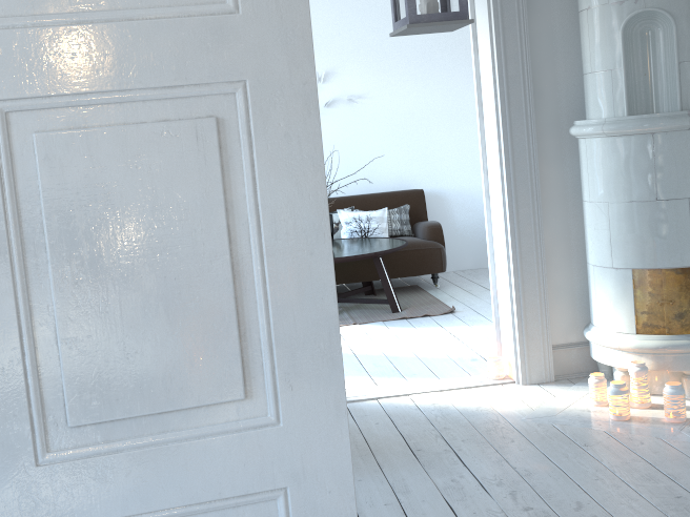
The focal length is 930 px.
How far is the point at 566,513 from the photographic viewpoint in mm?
3343

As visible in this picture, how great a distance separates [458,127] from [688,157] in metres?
4.63

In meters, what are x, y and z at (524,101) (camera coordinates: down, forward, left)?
(-0.80, 4.79, -0.91)

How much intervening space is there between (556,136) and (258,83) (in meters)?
3.56

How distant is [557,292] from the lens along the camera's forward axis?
4995 mm

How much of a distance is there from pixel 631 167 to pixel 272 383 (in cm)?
319

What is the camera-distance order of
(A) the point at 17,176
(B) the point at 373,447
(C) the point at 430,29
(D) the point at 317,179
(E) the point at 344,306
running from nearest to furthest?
(A) the point at 17,176 < (D) the point at 317,179 < (C) the point at 430,29 < (B) the point at 373,447 < (E) the point at 344,306

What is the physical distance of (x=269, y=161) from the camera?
1596mm

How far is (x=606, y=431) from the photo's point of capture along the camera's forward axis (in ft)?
13.6

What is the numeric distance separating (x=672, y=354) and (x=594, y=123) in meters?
1.14

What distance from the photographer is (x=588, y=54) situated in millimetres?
4572

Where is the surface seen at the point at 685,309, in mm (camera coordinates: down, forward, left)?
(233, 4433, -1566)

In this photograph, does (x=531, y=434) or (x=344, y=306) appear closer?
(x=531, y=434)

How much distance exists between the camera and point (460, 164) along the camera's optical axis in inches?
351

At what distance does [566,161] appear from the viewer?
492 cm

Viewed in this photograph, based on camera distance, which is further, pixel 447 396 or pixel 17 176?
pixel 447 396

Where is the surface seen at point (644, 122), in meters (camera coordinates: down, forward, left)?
(-0.62, 4.31, -1.35)

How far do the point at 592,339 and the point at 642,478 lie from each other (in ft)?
3.92

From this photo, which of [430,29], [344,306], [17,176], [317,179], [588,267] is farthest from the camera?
[344,306]

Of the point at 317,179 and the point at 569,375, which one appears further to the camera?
the point at 569,375

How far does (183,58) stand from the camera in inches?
60.5

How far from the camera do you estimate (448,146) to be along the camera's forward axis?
8876mm

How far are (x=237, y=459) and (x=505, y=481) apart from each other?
224 cm
